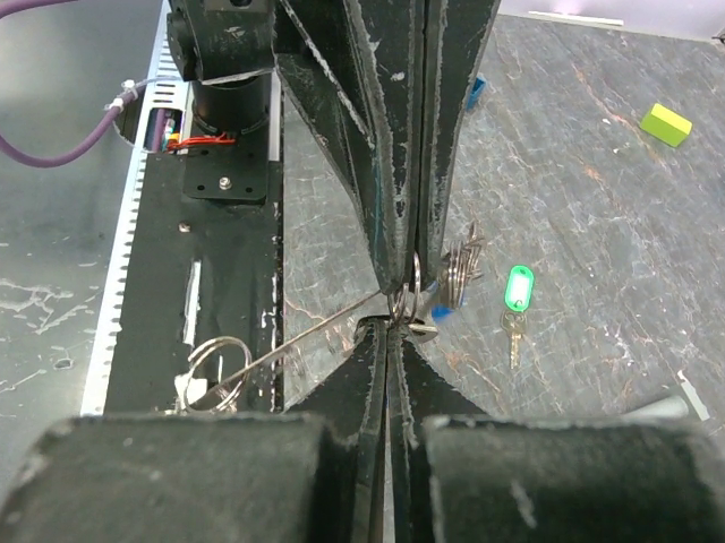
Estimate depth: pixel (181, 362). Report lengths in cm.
36.2
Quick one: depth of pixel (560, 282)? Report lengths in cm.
44.8
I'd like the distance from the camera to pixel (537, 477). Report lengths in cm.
3.1
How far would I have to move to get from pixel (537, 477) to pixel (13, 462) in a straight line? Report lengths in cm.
38.3
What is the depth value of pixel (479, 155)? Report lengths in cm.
51.0
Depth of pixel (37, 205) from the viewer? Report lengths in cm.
40.6
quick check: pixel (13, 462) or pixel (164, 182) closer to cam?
pixel (13, 462)
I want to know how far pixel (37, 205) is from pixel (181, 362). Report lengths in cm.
18.0
